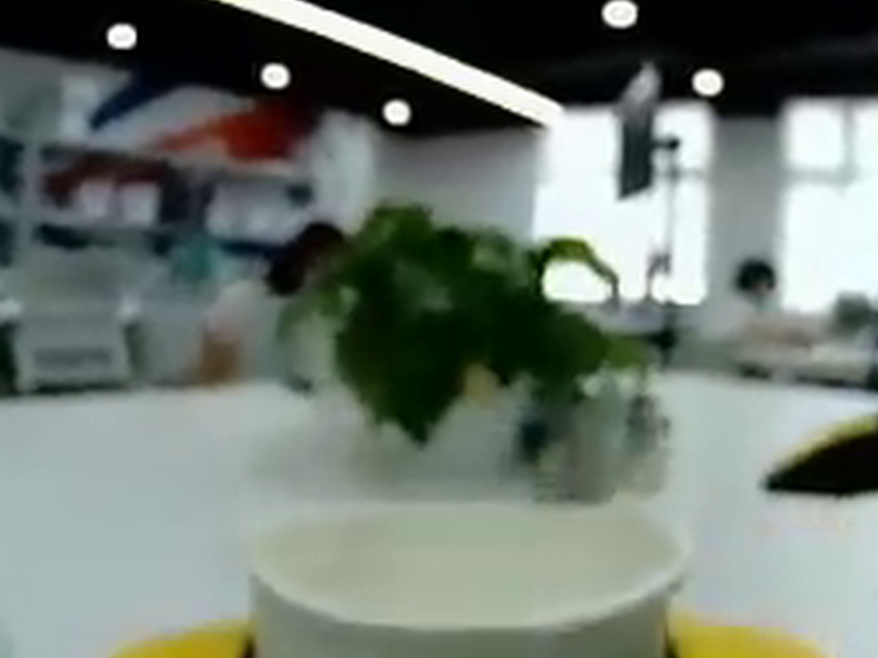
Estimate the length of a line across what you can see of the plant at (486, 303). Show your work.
Real size ~ 27.9 cm
Edges: (365, 404), (564, 239)
Size in the image = sqrt((564 - 365)**2 + (404 - 239)**2) = 259 px
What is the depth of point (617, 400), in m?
0.755
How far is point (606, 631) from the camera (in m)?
0.082
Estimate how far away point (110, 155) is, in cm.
520.7
